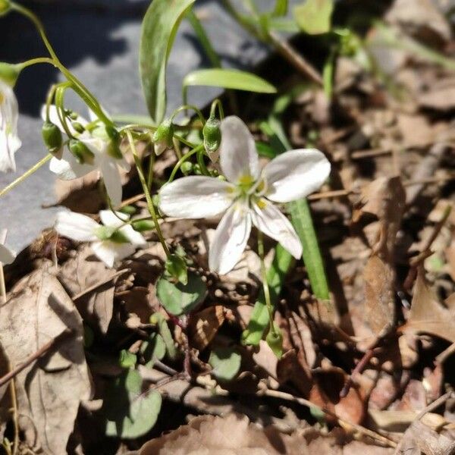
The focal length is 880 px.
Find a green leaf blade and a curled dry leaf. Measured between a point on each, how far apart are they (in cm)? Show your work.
Green leaf blade: at (228, 80), depth ≈ 13.1 cm
Curled dry leaf: at (382, 252), depth ≈ 12.5 cm
Offset in the image plane ≈ 3.4 cm
Depth offset = 13.1 - 12.5 = 0.6 cm
Distance = √(offset in the image plane² + depth offset²) = √(3.4² + 0.6²) = 3.5 cm
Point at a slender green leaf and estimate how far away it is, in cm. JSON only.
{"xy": [309, 247], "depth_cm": 12.5}
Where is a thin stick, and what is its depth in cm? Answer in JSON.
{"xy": [331, 413], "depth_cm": 11.6}
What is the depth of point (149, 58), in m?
0.130
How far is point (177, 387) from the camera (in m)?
0.115
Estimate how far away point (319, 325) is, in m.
0.124
